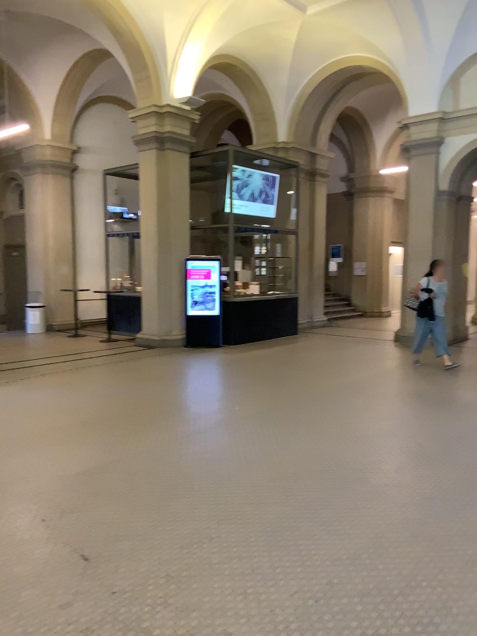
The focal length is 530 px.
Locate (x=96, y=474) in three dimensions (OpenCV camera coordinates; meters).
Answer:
(-1.07, 1.25, 4.03)

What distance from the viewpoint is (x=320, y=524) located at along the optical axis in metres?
3.30

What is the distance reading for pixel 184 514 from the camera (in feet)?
11.2

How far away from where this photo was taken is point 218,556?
2.94m

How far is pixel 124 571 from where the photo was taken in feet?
9.14

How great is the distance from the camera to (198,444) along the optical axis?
4688mm

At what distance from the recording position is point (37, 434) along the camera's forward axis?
16.0 feet

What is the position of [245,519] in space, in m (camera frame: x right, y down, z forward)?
(0.05, 1.32, 3.36)

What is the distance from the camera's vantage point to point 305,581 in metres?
2.71

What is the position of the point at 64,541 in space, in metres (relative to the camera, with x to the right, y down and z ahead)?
(-1.01, 1.34, 3.07)

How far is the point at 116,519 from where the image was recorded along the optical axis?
132 inches

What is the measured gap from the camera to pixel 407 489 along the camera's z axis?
3803 millimetres

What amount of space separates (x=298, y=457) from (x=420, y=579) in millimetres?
1762

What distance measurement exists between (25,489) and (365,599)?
2.45m
